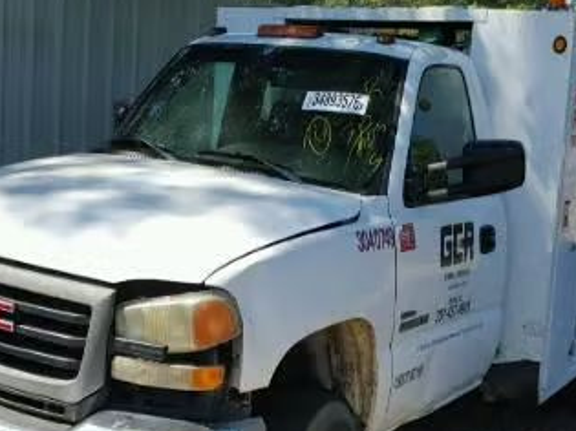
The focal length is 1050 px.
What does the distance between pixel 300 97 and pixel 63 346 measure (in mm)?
1874

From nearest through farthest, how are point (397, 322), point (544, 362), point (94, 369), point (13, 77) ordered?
point (94, 369)
point (397, 322)
point (544, 362)
point (13, 77)

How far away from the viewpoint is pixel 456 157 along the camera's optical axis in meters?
4.62

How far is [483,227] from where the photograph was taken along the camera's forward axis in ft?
16.5

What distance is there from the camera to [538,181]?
18.0 ft

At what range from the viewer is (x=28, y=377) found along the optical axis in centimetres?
332

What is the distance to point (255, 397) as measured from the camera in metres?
3.64

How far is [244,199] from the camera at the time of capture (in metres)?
3.83

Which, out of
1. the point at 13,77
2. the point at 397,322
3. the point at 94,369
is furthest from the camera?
the point at 13,77

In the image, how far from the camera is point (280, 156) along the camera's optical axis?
177 inches

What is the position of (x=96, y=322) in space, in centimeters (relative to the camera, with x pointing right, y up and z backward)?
(-59, -33, -320)

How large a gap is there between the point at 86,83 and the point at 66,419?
526cm

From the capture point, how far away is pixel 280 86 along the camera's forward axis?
15.7ft

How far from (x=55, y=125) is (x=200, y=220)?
4596 millimetres

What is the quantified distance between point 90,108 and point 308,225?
4.89 metres

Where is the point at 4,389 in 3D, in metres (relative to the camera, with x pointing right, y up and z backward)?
(-0.94, -0.58, -3.40)

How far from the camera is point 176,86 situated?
5152 millimetres

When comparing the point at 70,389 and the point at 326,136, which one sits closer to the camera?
the point at 70,389

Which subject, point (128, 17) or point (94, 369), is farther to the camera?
point (128, 17)

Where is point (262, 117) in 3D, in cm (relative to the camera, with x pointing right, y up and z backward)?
(-12, 43, -471)

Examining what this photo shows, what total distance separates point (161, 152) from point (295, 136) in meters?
0.63

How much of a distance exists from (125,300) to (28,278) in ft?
1.14

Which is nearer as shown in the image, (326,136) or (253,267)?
(253,267)
